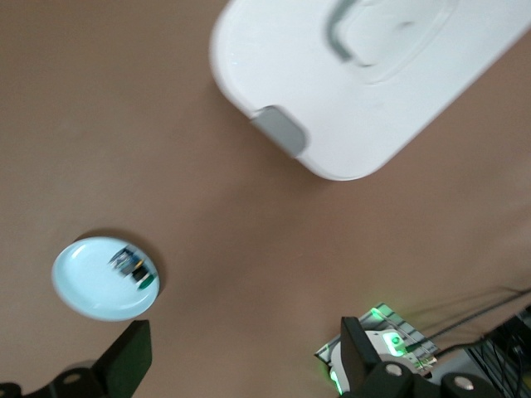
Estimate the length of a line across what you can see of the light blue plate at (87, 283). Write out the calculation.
Actual span ≈ 18.9 cm
Edges: (52, 279), (158, 279)
Span in the image = 158 − 52 = 106 px
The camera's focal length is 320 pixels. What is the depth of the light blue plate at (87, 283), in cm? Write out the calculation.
Distance = focal length × actual span / span in the image = 320 × 18.9 / 106 = 57.1 cm
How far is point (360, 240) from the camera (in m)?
0.60
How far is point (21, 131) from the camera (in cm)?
48.8
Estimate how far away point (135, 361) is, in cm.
13.3
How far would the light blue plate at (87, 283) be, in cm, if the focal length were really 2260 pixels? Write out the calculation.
Distance = focal length × actual span / span in the image = 2260 × 18.9 / 106 = 403.0 cm
